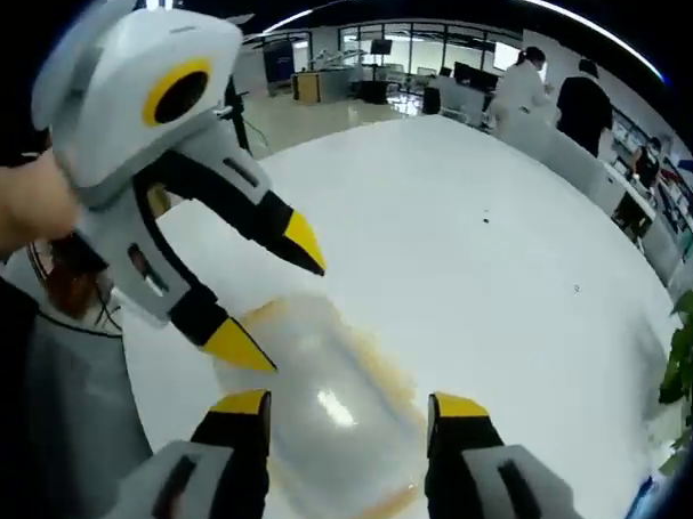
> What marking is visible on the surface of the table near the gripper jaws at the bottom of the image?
Yellowish-brown residue marks
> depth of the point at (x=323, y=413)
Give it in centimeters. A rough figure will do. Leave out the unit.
19
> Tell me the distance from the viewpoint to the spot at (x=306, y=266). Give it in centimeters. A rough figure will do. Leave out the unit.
17
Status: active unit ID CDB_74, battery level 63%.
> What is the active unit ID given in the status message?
CDB_74
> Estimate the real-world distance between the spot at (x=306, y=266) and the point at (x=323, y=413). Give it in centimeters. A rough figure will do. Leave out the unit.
14
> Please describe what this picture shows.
The picture shows a white table in an office-like room, with a hand holding a grey and black gripper with yellow tips on the left, another gripper's jaws at the bottom, and several people in the background.
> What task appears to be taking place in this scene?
A person appears to be handling a gripper device above a table.
